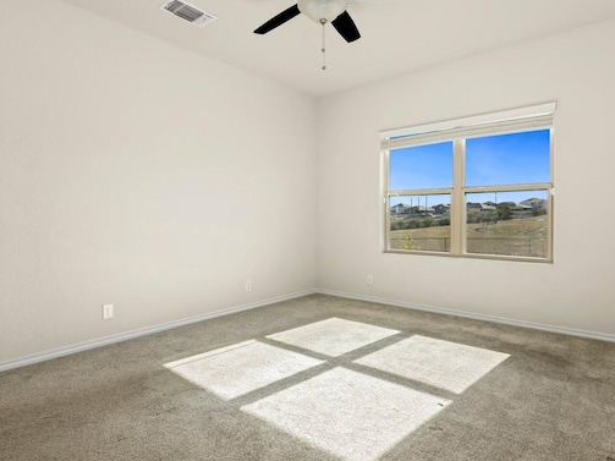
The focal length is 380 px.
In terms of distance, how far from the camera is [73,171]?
309 cm

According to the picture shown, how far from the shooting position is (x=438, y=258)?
14.5 ft

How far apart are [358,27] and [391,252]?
260cm

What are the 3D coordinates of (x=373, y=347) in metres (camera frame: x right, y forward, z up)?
(0.55, 3.23, -0.98)

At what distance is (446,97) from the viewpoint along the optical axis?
13.9 feet

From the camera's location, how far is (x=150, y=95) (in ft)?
11.7

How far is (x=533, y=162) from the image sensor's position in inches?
153

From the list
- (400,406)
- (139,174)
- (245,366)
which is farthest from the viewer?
(139,174)

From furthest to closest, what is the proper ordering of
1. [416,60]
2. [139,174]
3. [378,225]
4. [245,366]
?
1. [378,225]
2. [416,60]
3. [139,174]
4. [245,366]

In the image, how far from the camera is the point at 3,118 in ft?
8.92

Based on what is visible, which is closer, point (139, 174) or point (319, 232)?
point (139, 174)

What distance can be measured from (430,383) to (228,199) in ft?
9.23

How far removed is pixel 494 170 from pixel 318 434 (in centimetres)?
338

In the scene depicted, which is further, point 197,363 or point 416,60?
point 416,60

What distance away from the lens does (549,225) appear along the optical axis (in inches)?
147

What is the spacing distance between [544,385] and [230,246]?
10.3 ft

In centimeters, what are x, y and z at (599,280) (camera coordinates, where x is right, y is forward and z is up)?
(261, 344, -45)

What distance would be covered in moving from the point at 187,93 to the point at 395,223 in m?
2.88

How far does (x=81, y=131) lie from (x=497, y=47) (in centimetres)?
398

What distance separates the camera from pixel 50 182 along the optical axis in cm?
296

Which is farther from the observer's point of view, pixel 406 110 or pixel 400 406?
pixel 406 110

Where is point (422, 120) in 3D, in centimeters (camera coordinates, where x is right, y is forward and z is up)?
(134, 445, 129)

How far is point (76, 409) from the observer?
2.19 meters
